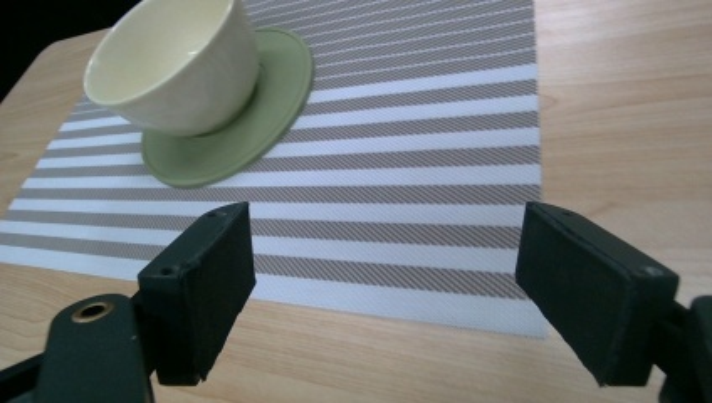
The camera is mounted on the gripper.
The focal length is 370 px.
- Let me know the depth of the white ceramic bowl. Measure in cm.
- Roughly 30.3 cm
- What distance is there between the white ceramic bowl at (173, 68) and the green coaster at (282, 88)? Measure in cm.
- Roughly 10.6 cm
